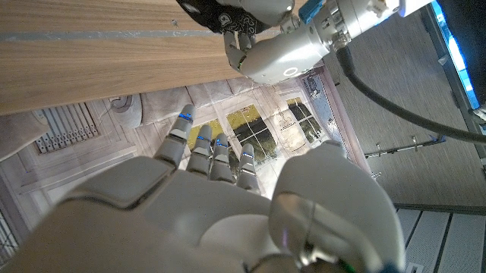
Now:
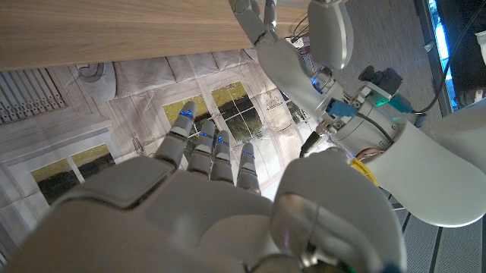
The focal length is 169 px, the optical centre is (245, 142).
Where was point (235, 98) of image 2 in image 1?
[249, 121]
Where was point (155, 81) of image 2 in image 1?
[176, 108]
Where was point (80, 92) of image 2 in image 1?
[111, 121]
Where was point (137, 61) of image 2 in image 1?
[160, 92]
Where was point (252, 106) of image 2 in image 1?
[266, 127]
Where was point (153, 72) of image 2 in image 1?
[174, 100]
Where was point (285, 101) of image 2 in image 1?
[298, 121]
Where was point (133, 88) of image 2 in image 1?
[156, 115]
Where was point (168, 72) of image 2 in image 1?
[187, 100]
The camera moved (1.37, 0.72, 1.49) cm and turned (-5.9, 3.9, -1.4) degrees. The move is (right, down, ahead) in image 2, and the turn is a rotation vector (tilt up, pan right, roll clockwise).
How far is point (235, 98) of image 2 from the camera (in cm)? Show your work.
Match in image 1: (249, 121)
Lens distortion: small
With the camera's turn undone = (249, 121) rotated by (5.9, -3.9, 1.4) degrees = (238, 103)
Parallax in y = 103 - 98 = 5 px, too small to triangulate
Depth by eye ≈ 72.0 cm
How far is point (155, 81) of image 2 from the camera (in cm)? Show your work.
Match in image 1: (176, 108)
Lens distortion: small
With the camera's turn undone = (176, 108) rotated by (5.9, -3.9, 1.4) degrees = (161, 86)
Parallax in x = 161 - 155 = 6 px, too small to triangulate
Depth by eye ≈ 59.1 cm
